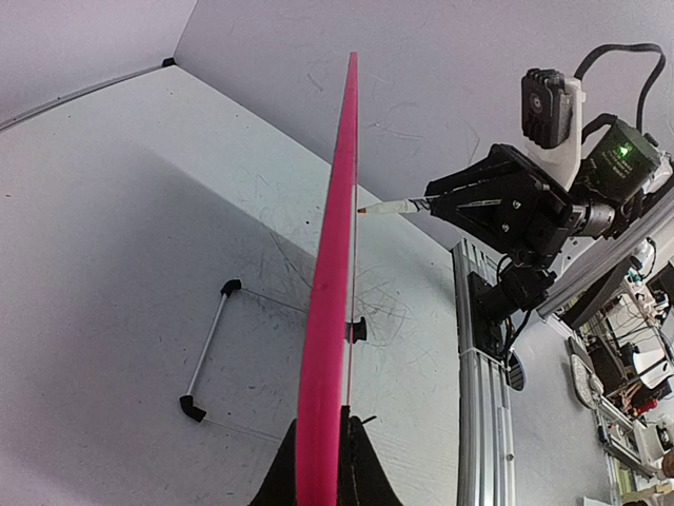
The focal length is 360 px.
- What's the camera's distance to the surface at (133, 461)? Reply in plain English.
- The surface at (133, 461) lies at roughly 20.9 centimeters from the camera.
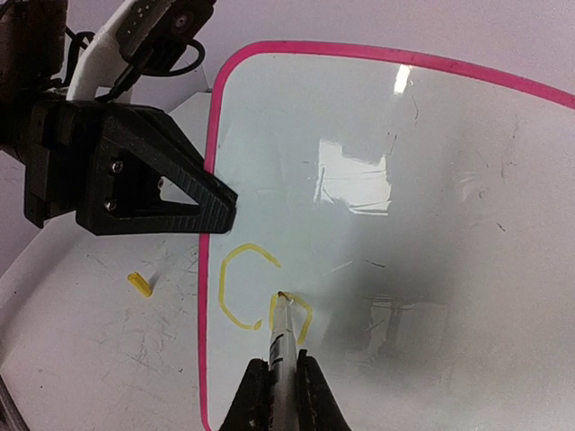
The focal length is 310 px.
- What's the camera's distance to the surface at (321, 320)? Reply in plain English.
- The surface at (321, 320) lies at roughly 14.0 centimeters from the camera.
